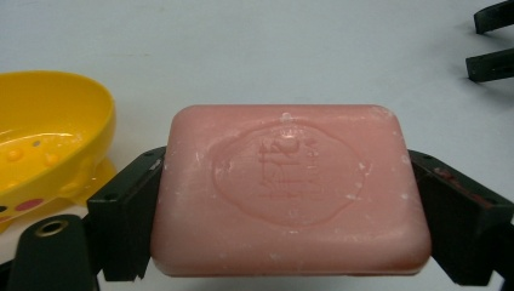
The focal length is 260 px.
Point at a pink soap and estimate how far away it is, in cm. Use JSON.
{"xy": [290, 197], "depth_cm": 6.8}
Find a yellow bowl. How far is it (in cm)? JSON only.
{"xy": [57, 119], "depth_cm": 15.1}
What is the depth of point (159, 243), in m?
0.065
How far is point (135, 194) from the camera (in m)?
0.066
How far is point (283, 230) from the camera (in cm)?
6.4
